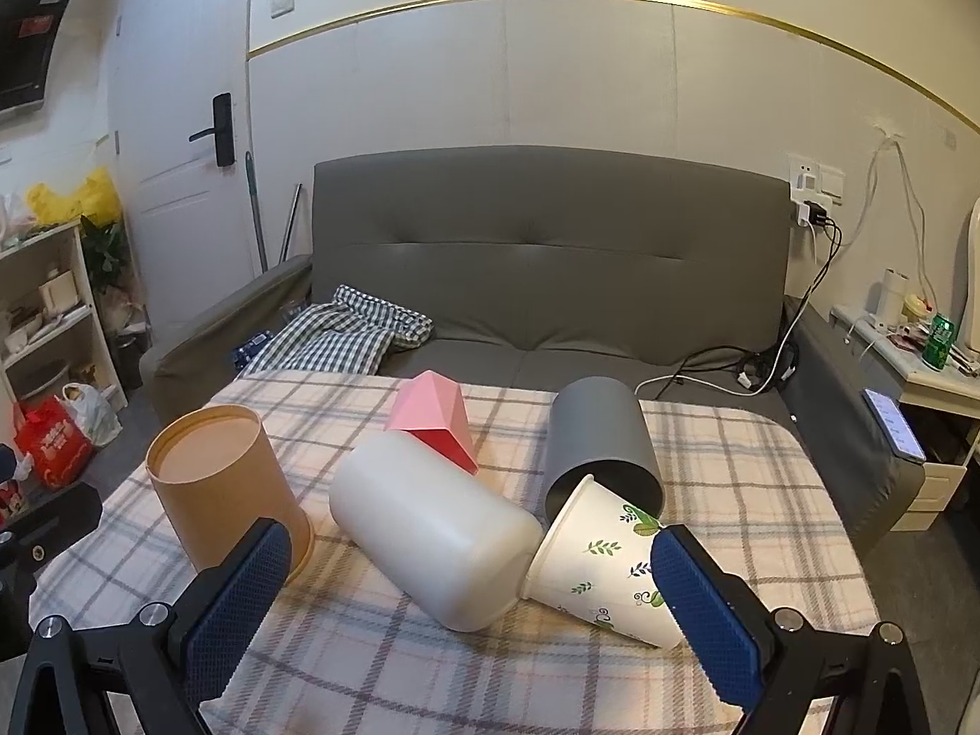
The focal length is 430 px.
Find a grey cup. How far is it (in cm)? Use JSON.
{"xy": [598, 446], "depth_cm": 22.7}
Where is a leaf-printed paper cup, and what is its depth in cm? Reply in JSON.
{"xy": [604, 577], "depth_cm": 17.2}
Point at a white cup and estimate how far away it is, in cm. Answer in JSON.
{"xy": [429, 531], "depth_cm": 18.7}
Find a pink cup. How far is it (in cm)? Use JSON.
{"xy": [433, 418], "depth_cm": 26.6}
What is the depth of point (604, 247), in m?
0.839
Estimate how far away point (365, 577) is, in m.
0.231
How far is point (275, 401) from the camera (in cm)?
40.1
